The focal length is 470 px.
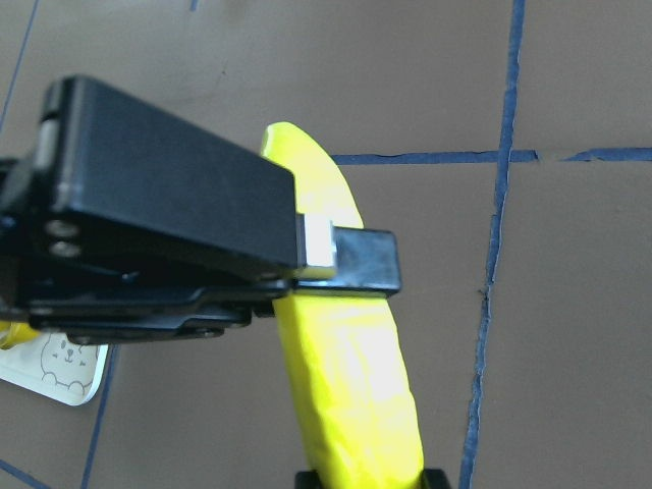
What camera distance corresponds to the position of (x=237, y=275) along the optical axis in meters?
0.13

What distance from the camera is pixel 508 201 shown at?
367 millimetres

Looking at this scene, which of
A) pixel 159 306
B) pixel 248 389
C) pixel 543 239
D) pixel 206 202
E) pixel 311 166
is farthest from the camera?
pixel 248 389

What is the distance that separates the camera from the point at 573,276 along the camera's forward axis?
0.34 metres

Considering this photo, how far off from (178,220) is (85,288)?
0.143 ft

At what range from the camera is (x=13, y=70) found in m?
0.80

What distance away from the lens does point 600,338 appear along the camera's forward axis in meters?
0.32

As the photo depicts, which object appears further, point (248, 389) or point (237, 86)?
point (237, 86)

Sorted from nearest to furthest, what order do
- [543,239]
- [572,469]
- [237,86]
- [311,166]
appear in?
[311,166]
[572,469]
[543,239]
[237,86]

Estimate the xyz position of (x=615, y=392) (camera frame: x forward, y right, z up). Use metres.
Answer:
(0.308, 0.189, -0.098)

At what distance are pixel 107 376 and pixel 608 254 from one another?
51.2cm

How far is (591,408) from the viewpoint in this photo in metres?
0.31

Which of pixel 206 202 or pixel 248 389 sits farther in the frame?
pixel 248 389

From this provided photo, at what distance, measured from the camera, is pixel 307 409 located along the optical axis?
145 millimetres

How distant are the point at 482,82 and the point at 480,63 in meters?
0.02

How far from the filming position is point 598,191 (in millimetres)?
338

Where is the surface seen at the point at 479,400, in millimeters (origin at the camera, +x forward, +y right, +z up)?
(346, 112, -116)

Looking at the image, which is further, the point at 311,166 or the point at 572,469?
the point at 572,469

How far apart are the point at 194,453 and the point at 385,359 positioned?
0.38 m

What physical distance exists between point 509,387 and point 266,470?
0.22 m

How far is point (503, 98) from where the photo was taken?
0.39 metres

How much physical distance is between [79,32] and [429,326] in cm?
70.0

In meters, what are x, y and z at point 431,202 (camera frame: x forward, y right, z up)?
(0.396, 0.088, 0.034)
